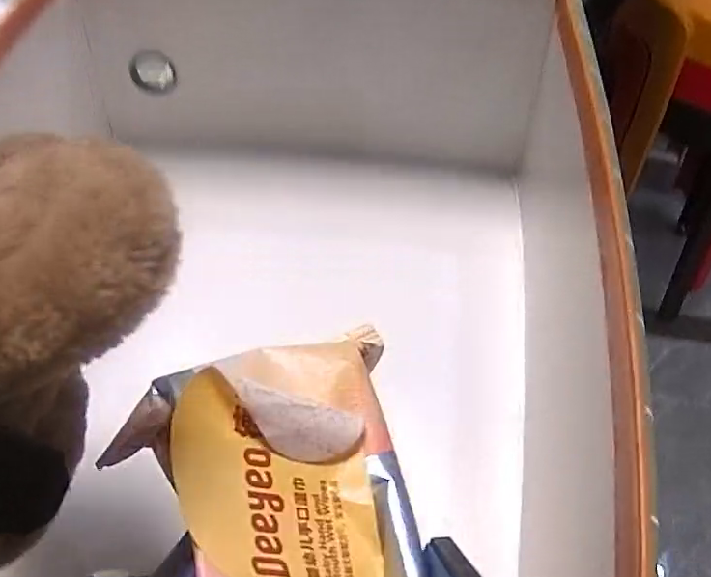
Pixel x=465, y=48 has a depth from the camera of 29.8 cm.
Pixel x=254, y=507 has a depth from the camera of 12.8 cm.
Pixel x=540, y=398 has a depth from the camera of 25.2 cm.
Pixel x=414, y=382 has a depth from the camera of 28.1 cm.
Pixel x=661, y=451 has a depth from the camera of 105.4 cm.
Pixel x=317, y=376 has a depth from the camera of 15.3 cm.
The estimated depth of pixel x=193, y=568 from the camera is 11.6 cm.
